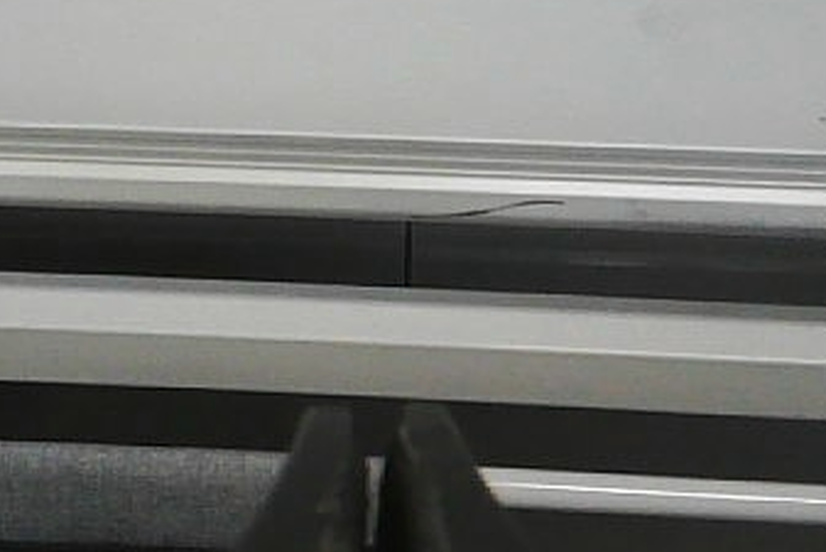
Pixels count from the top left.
The gap from the gripper tips to the ledge seen at (82, 163) is around 6.4 inches.
